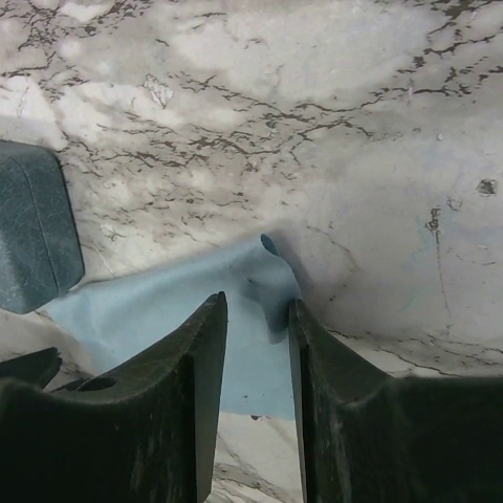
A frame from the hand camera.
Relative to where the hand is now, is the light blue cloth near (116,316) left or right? left
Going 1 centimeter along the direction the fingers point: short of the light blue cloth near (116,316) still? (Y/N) Y
